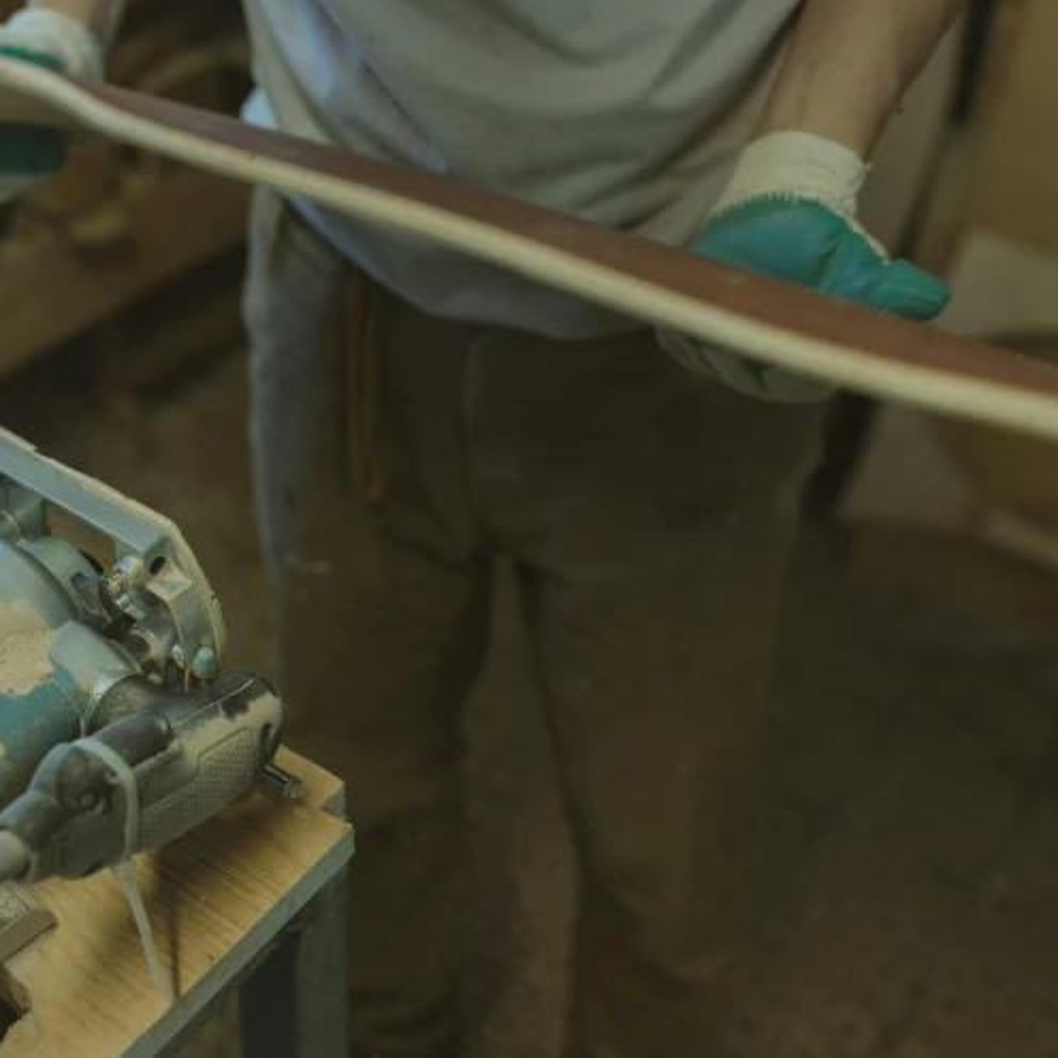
The vector from the metal tool bracket at (105, 513) to the khaki work pant at (598, 602) has a length of 18.3 inches.
distance from the spot at (589, 43) to the spot at (449, 118) is roughly 3.9 inches
The depth of the khaki work pant is 48.5 inches.
